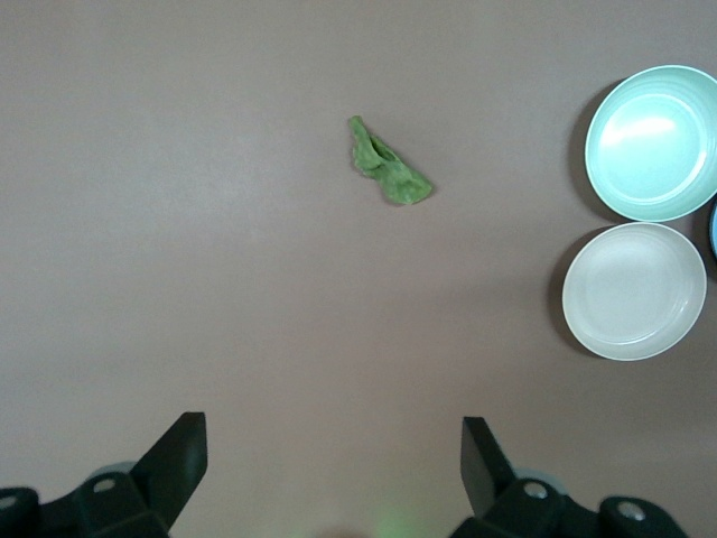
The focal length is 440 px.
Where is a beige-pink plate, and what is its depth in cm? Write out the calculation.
Position in the image: (635, 291)
Edges: (634, 223), (634, 360)
Span in pixels = 360 - 223 = 137 px
Actual span ≈ 19.6 cm
Distance = focal length · actual span / span in pixels = 440 · 19.6 / 137 = 62.9 cm
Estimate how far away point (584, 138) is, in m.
0.586
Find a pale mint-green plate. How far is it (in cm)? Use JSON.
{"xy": [655, 140], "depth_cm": 57.8}
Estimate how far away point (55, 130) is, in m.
0.594
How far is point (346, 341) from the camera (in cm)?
64.4
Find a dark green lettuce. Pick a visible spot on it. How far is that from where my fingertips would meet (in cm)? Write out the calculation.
Where the fingertips would meet: pixel (334, 438), depth ≈ 16.4 cm
Dark green lettuce: pixel (388, 177), depth ≈ 57.5 cm
Forward = object depth - fingertip depth = 57.5 - 16.4 = 41.1 cm
Right of the fingertips ≈ 4.5 cm
Down from the fingertips ≈ -18.9 cm
Straight-line distance = √(forward² + right² + down²) = √(41.1² + 4.5² + (-18.9)²) = 45.5 cm
